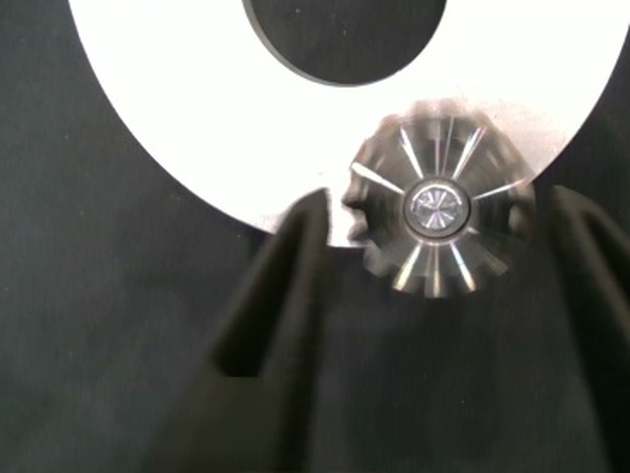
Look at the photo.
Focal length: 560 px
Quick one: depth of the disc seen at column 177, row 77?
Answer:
0.15 metres or so.
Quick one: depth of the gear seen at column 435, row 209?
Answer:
0.11 metres or so.
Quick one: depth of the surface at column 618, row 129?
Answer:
0.14 metres or so.
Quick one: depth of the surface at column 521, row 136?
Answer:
0.14 metres or so.
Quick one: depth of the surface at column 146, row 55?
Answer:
0.15 metres or so.
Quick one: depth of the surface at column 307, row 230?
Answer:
0.11 metres or so.
